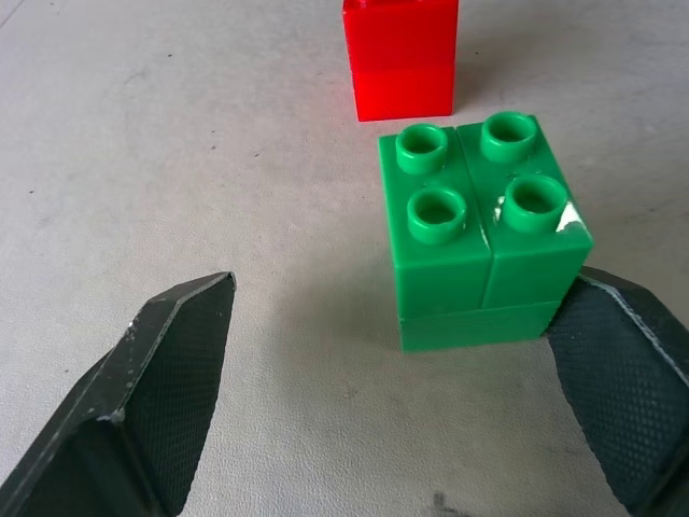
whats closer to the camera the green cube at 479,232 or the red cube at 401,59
The green cube sits closer.
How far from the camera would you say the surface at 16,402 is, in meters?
0.106 meters, roughly.
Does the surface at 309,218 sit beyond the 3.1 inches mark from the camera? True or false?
True.
